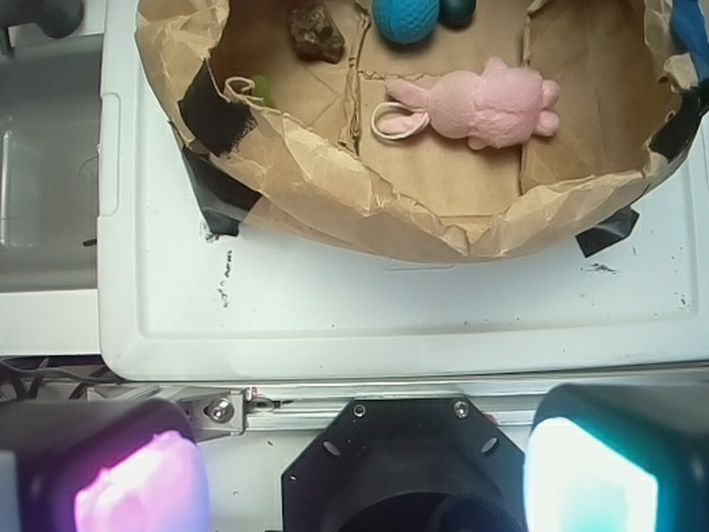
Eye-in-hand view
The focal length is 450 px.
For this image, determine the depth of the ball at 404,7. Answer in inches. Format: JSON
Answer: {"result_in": 10.0}
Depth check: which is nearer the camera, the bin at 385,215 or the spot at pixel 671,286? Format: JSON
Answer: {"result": "bin at 385,215"}
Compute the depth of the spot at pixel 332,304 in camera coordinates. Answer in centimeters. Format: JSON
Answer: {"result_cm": 28.0}
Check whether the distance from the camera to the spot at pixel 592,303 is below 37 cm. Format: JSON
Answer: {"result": true}
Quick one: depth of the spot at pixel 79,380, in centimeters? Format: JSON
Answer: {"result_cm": 29.3}
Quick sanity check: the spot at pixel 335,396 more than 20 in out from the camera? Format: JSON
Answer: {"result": false}
